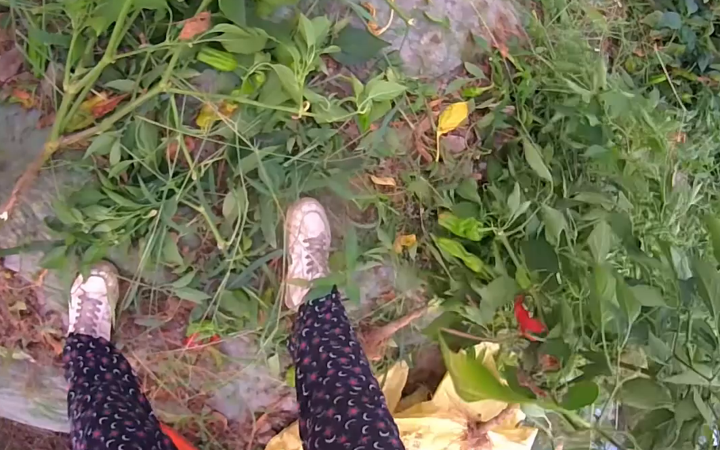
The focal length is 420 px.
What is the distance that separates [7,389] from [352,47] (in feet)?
3.052

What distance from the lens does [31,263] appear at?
55.5 cm

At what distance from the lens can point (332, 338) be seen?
0.654m

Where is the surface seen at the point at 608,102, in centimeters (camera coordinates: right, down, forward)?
(45.7, -24.9, 66.2)

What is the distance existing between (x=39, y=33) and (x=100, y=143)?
0.213m

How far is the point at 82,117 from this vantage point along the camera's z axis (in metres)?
0.525

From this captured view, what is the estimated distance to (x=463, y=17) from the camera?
2.379ft

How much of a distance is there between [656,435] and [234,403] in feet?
2.880

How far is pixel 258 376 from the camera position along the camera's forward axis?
87.6 centimetres

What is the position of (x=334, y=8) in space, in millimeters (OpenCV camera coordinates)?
(-41, -356, 616)

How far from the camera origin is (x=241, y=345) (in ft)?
2.711

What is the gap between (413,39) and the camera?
705 millimetres

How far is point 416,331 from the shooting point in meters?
0.993

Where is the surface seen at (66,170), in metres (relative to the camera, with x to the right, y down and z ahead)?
(-0.461, -0.108, 0.544)

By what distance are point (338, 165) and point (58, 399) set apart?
755 millimetres

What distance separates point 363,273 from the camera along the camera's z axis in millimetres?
879

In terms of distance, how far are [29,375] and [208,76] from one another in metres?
0.684
